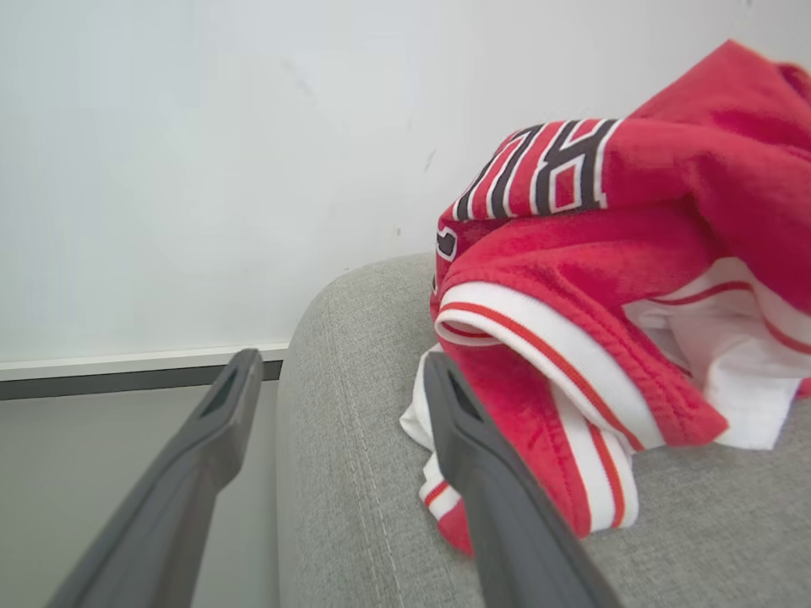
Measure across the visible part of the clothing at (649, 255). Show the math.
Actual span ≈ 12.8 cm
Edge pixels: (576, 121), (756, 449)
Span in the image = sqrt((756 - 576)^2 + (449 - 121)^2) = 374 px
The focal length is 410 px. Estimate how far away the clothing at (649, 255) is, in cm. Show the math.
Distance = focal length * actual span / span in the image = 410 * 12.8 / 374 = 14.0 cm
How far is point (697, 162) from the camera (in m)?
0.108
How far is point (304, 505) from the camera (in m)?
0.209
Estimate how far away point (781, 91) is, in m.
0.105
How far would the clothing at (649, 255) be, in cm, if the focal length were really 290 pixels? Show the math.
Distance = focal length * actual span / span in the image = 290 * 12.8 / 374 = 9.9 cm
